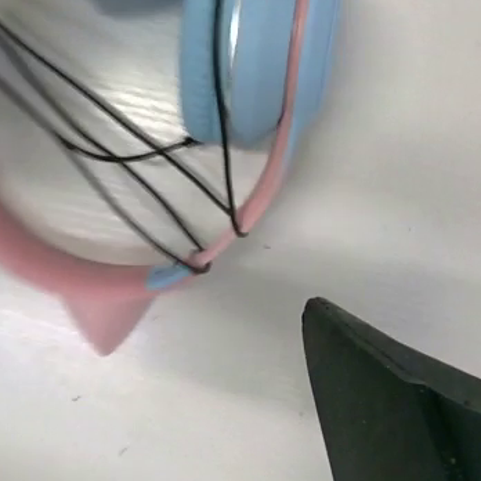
Q: Is the pink headband positioned to the left or right of the gripper in this frame?
[a] left [b] right
A: [a]
Q: Still short of the pink headband after the jaws advance 3 centimeters straight ahead?
[a] Yes [b] No
A: [a]
